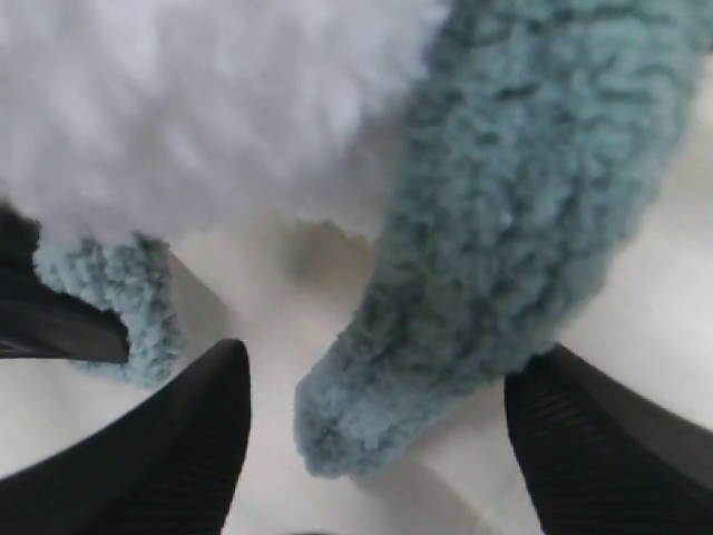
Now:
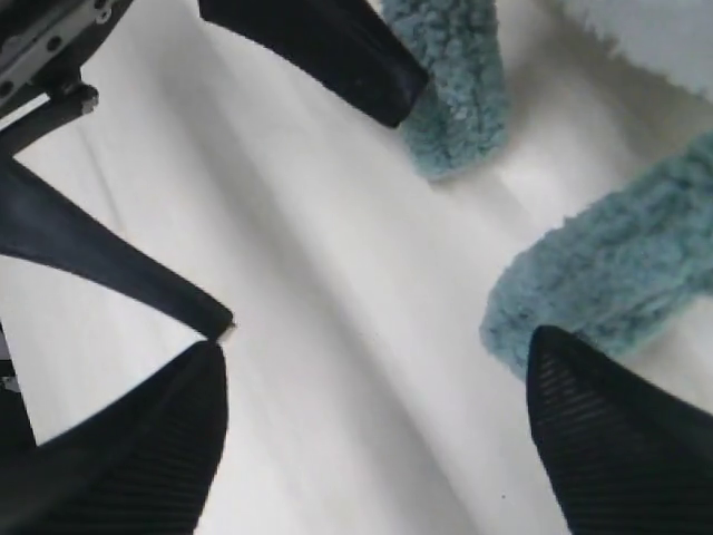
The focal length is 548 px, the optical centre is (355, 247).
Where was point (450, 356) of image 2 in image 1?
[250, 512]
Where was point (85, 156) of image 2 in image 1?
out of view
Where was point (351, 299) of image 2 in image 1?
hidden
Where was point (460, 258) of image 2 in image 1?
hidden
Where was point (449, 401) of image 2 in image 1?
out of view
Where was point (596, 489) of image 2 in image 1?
on the gripper
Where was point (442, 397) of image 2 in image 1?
out of view
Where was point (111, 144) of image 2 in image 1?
out of view
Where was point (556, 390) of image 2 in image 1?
on the gripper
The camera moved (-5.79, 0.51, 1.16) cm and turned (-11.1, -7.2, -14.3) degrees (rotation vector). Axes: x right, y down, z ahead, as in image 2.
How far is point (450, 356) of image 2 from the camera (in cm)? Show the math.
In image 1: (250, 512)
Lens distortion: small
Without the rotation = (250, 512) rotated by (11.1, 7.2, 14.3) degrees = (280, 365)
Shift in x = 280 − 450 = -170 px
Pixels from centre = 280 − 355 = -75 px
Depth = (focal length × move right − pixels from centre × move ahead) ÷ shift = (548 × (-5.79) − (-75) × 1.16) ÷ (-170) = (-3172.92 − (-87)) ÷ (-170) = -3085.92 ÷ (-170) = 18.2 cm
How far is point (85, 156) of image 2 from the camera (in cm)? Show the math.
In image 1: out of view, so can't triangulate
Depth by eye ≈ 28.9 cm
